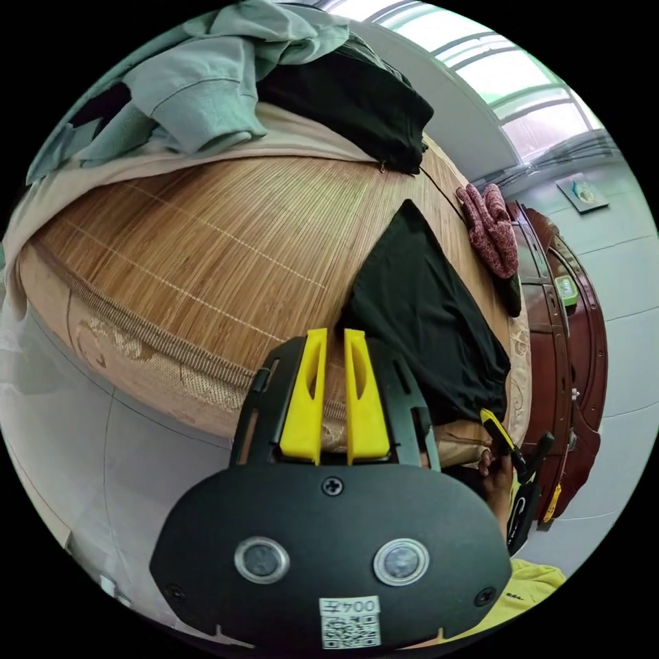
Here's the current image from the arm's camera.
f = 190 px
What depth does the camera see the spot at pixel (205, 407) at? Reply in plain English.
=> Measured from the camera, the spot at pixel (205, 407) is 13.6 centimeters away.
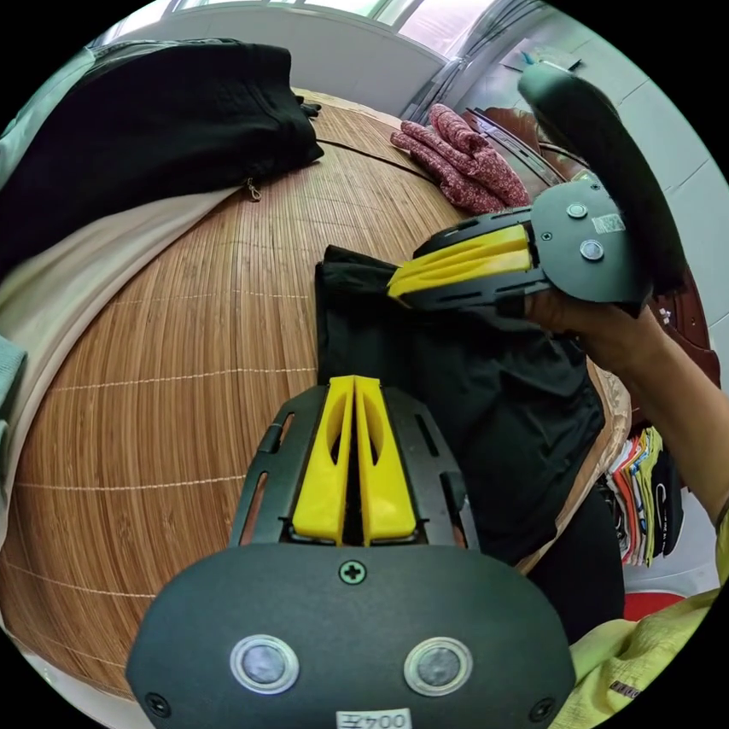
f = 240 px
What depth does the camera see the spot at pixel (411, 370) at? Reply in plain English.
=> Measured from the camera, the spot at pixel (411, 370) is 21.2 centimeters away.
